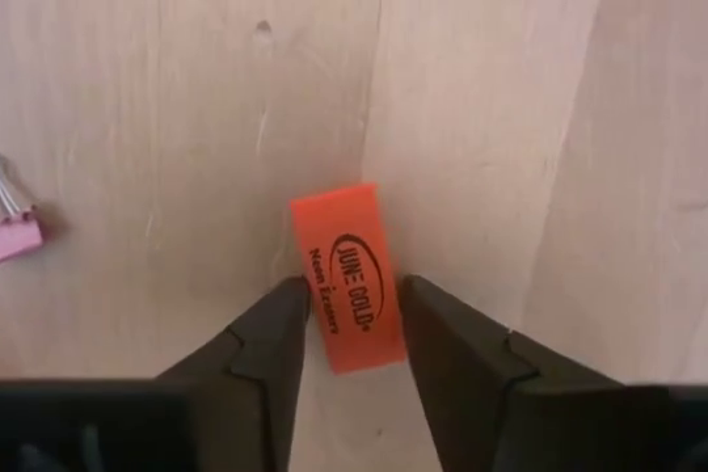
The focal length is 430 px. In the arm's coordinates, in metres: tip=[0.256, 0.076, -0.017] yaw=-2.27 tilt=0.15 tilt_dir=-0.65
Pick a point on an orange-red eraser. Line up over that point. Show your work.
Orange-red eraser: at (345, 269)
Going straight down, the gripper lands at: (352, 307)
Offset right in the image ~ -0.003 m
Offset up in the image ~ 0.013 m
Image right, in the arm's axes = (cos(yaw), sin(yaw)) = (cos(-2.27), sin(-2.27)) = (-0.644, -0.765)
Image up, in the arm's axes = (-sin(yaw), cos(yaw)) = (0.765, -0.644)
Move = offset right * image right + offset up * image up = -0.003 * (-0.644, -0.765) + 0.013 * (0.765, -0.644) = (0.012, -0.006) m
New position = tip + move = (0.256, 0.076) + (0.012, -0.006) = (0.268, 0.070) m
Length of the move = sqrt(0.012**2 + (-0.006)**2) = 0.013 m
Already lined up (within 0.02 m)? 0.013 < 0.02, so yes
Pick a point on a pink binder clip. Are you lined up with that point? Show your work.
Pink binder clip: at (0, 226)
Going straight down, the gripper lands at: (352, 307)
Offset right in the image ~ -0.083 m
Offset up in the image ~ 0.023 m
Image right, in the arm's axes = (cos(yaw), sin(yaw)) = (cos(-2.27), sin(-2.27)) = (-0.644, -0.765)
Image up, in the arm's axes = (-sin(yaw), cos(yaw)) = (0.765, -0.644)
Move = offset right * image right + offset up * image up = -0.083 * (-0.644, -0.765) + 0.023 * (0.765, -0.644) = (0.071, 0.049) m
New position = tip + move = (0.256, 0.076) + (0.071, 0.049) = (0.327, 0.125) m
Length of the move = sqrt(0.071**2 + 0.049**2) = 0.086 m
Lined up (within 0.02 m)? 0.086 >= 0.02, so no
